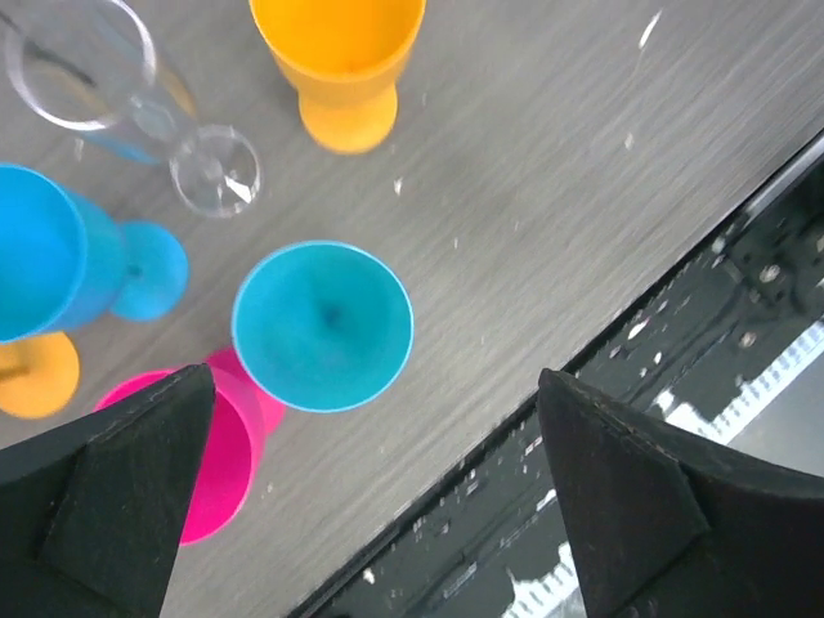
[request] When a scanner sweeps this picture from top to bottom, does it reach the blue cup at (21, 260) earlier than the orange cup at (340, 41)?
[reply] no
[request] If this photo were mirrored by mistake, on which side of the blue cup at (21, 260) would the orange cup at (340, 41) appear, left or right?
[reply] left
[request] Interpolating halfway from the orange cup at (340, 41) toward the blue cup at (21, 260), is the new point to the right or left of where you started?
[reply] left
